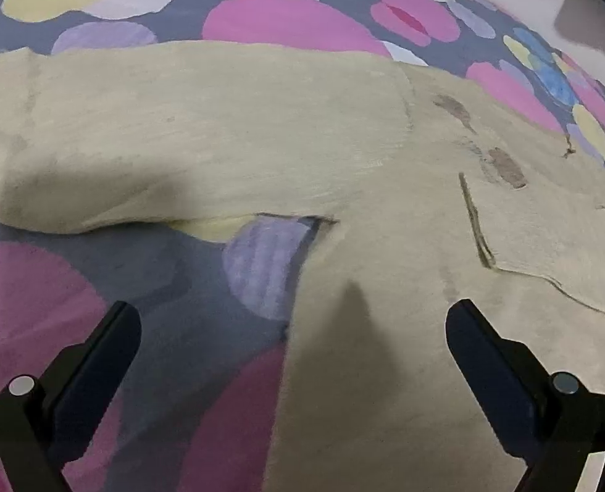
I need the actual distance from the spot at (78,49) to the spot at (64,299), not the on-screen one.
About 16.8 cm apart.
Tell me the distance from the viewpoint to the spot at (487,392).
Around 8.3 cm.
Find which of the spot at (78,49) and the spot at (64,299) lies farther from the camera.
The spot at (78,49) is more distant.
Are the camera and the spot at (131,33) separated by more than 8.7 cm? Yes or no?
yes
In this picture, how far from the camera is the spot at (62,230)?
Somewhere near 13.5 cm.
